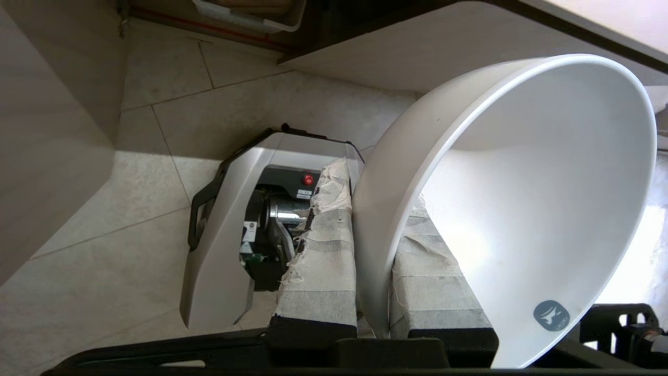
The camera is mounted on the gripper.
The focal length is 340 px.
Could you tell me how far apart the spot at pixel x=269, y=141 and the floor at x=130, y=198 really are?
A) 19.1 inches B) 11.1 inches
A

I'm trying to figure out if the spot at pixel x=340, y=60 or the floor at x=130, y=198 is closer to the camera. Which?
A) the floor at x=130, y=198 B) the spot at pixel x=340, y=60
B

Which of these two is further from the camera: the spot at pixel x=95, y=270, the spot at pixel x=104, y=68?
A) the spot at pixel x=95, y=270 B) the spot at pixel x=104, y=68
A

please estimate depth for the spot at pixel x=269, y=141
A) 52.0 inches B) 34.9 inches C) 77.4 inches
B

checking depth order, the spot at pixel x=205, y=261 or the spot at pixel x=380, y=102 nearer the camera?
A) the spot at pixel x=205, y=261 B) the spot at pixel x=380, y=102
A

